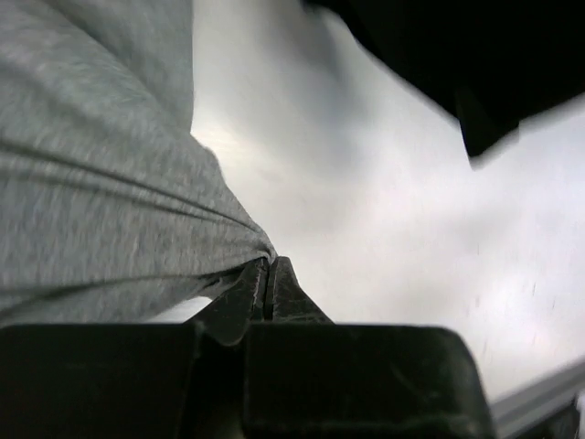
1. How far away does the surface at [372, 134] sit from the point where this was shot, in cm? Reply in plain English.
The z-distance from the camera to the surface at [372, 134] is 24.6 cm.
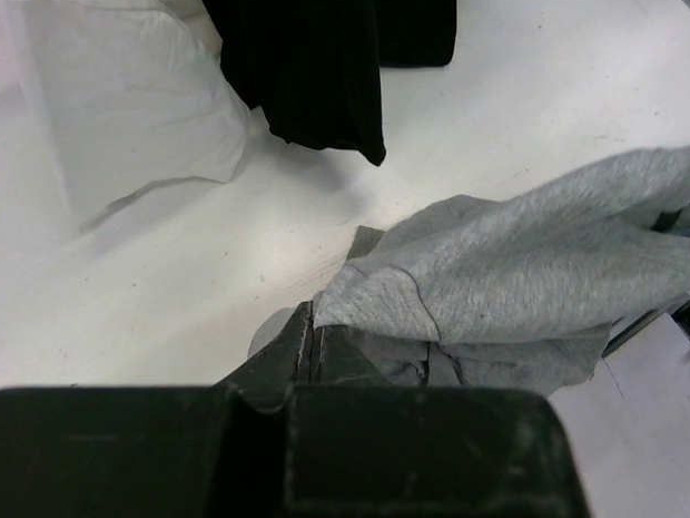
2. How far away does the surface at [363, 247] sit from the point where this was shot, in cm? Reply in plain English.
The z-distance from the camera to the surface at [363, 247] is 44.4 cm.
